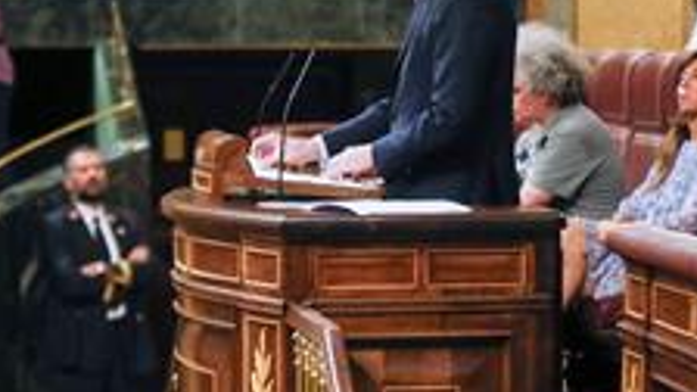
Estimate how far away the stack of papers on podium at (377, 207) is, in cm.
473.4
